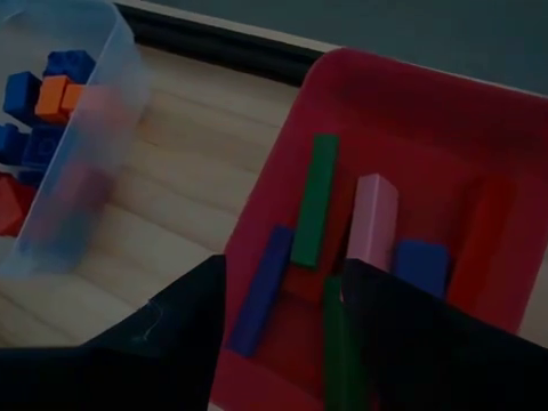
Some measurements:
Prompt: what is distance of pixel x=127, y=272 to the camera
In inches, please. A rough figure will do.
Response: 10in

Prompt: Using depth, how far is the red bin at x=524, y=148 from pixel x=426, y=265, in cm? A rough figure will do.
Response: 8cm

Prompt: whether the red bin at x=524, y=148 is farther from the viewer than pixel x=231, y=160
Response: no

